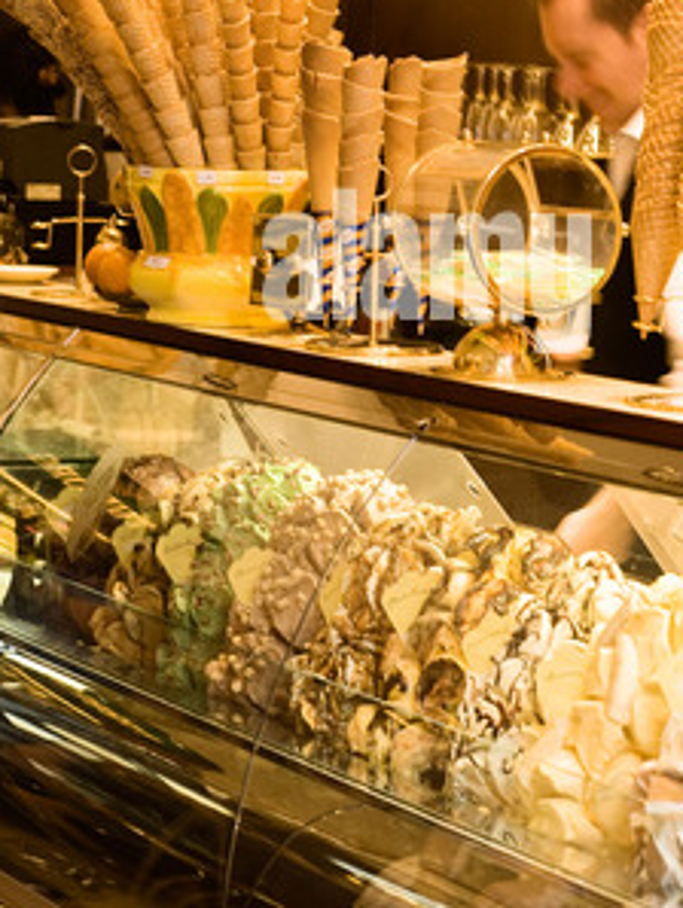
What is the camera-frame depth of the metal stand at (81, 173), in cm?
277.1
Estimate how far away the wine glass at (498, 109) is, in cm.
417.2
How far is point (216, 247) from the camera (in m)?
2.297
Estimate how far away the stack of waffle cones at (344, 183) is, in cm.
213.9
